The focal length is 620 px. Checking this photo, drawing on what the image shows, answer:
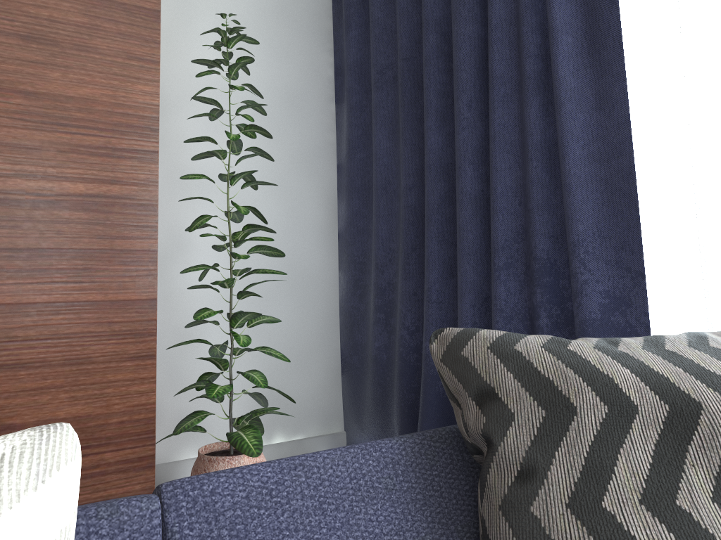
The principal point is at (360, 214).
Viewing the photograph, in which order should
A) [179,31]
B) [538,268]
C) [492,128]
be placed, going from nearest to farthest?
[538,268] → [492,128] → [179,31]

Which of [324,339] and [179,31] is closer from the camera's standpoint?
[179,31]

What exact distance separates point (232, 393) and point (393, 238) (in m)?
0.97

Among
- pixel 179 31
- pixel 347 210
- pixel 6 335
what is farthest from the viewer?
pixel 347 210

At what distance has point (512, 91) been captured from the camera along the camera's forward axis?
2176 mm

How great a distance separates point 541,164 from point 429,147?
1.75 ft

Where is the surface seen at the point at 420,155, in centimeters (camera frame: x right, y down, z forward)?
(25, -25, 262)

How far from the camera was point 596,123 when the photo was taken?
1.91 meters

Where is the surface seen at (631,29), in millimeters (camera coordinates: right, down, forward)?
(830, -566, 1903)

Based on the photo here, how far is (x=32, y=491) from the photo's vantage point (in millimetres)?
483

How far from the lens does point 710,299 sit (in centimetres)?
162

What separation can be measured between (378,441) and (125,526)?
0.35 metres

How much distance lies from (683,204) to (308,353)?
1.79 metres

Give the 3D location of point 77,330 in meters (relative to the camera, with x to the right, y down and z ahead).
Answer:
(-0.66, 0.27, 1.46)

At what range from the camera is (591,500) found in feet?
2.35

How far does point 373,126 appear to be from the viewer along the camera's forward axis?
2825 millimetres

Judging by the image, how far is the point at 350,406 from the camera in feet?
9.67

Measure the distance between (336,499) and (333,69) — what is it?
2.67m

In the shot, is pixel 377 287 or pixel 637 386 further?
pixel 377 287

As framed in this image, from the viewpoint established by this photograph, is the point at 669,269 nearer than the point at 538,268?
Yes

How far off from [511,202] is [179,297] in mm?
1434

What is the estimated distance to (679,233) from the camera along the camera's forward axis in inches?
69.3

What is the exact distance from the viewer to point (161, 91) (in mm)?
2684
